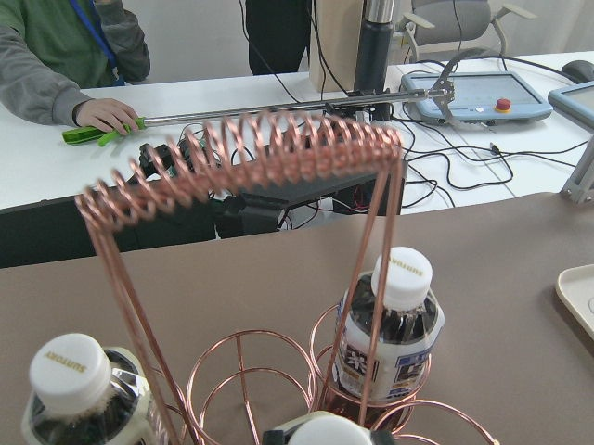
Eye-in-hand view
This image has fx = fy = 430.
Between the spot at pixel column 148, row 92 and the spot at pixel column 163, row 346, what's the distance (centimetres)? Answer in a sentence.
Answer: The real-world distance between the spot at pixel column 148, row 92 and the spot at pixel column 163, row 346 is approximately 80.0 cm.
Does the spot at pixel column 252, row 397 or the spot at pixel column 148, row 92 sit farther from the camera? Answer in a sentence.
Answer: When the spot at pixel column 252, row 397 and the spot at pixel column 148, row 92 are compared by camera distance, the farther is the spot at pixel column 148, row 92.
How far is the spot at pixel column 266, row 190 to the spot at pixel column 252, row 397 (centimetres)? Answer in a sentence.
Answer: The distance from the spot at pixel column 266, row 190 to the spot at pixel column 252, row 397 is 27.4 cm.
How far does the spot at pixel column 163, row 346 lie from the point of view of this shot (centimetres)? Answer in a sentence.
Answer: The spot at pixel column 163, row 346 lies at roughly 43.1 cm from the camera.
